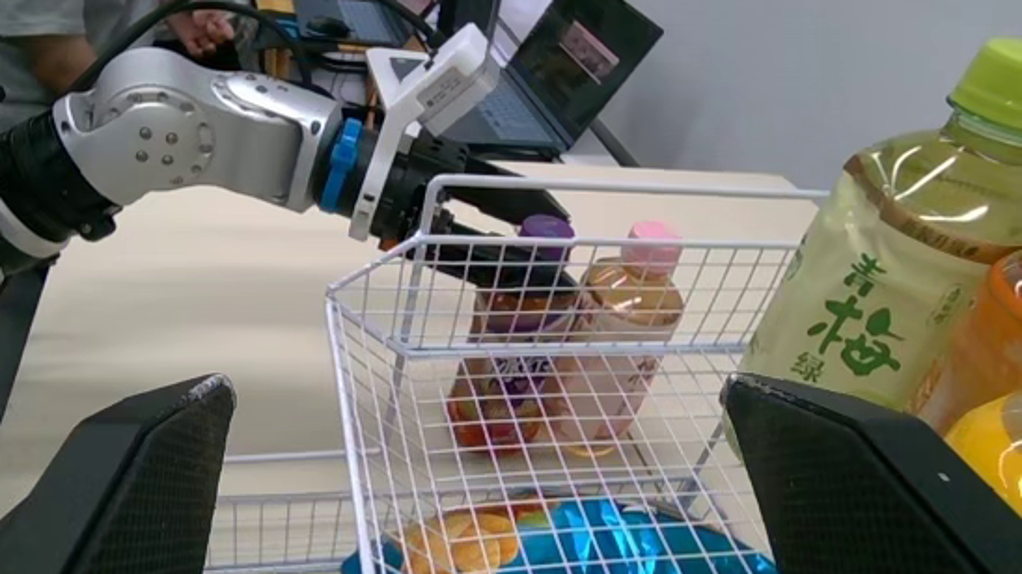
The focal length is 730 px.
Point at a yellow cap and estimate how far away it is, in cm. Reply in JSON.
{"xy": [987, 92], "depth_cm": 19.2}
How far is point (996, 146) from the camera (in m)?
0.20
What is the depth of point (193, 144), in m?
0.33
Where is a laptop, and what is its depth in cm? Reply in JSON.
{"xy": [588, 41], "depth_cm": 119.4}
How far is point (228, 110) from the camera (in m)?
0.33
